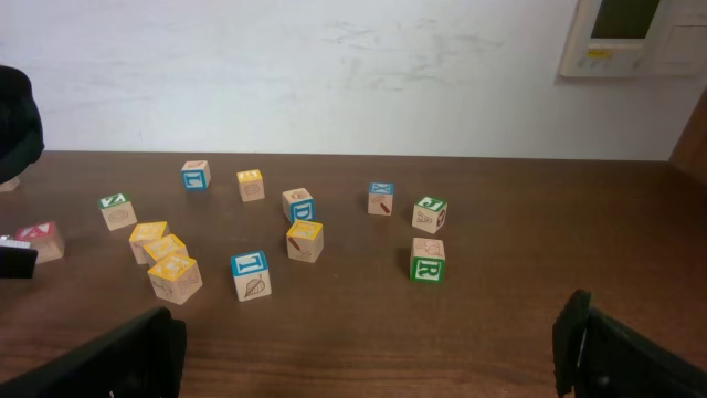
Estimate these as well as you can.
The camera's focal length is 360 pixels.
[request] tcp to the cube seen at (x=249, y=264) along the approach axis, how far
Answer in centimeters. Just the number.
[reply] 19.7
[request] teleop check: sideways distance from claw to the cube seen at (x=249, y=264)? Answer in centimeters.
[reply] 9.3 to the left
